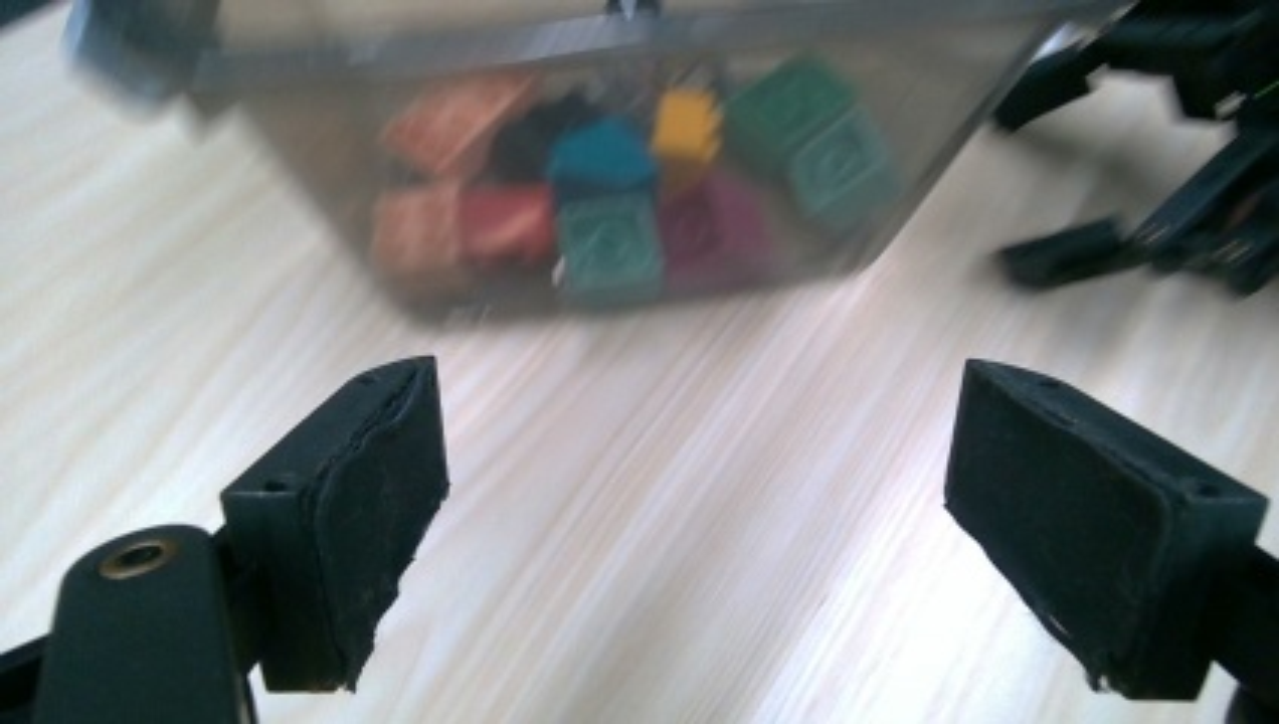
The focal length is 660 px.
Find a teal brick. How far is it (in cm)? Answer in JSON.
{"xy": [610, 245], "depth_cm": 20.8}
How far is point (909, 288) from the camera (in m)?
0.26
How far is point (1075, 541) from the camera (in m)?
0.07
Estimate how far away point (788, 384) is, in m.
0.24
